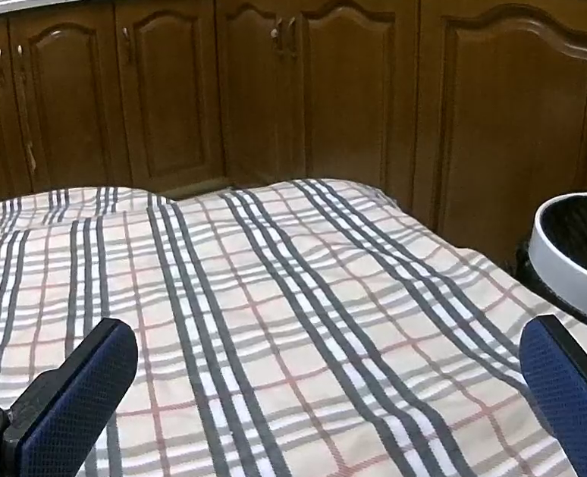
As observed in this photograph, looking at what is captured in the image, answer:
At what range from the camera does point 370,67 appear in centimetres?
96.0

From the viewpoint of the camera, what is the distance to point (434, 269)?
344 millimetres

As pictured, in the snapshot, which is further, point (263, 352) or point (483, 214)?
point (483, 214)

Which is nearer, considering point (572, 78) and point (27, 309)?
point (27, 309)

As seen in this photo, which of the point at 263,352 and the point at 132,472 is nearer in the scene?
the point at 132,472

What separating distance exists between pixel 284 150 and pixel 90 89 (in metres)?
0.66

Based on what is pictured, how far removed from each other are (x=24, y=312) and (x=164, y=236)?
147 millimetres

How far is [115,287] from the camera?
1.145ft

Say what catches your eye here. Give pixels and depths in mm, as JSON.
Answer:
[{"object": "checked cloth", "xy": [271, 333], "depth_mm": 297}]

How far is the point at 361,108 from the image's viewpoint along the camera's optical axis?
40.54 inches

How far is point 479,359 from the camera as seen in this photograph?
0.853 feet

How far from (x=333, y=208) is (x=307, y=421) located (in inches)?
10.16

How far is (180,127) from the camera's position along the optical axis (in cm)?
158.2

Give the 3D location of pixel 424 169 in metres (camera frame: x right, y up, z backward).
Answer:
(0.268, 0.139, -0.930)

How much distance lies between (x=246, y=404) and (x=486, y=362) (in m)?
0.14

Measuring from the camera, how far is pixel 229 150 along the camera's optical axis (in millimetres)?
1663

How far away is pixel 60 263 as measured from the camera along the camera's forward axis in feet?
1.24

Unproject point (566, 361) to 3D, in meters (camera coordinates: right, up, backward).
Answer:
(0.056, -0.027, -0.084)
